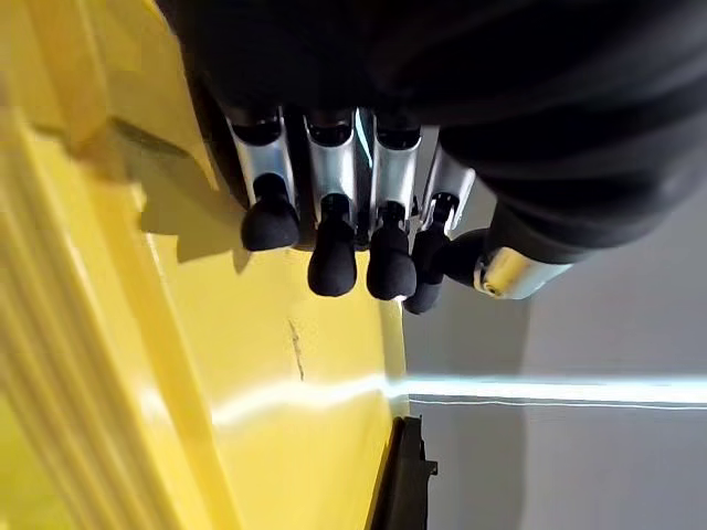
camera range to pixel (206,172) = 0.131 m
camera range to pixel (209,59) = 0.067 m
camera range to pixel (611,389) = 0.764 m
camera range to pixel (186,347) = 0.120 m
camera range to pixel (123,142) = 0.101 m
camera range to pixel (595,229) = 0.065 m
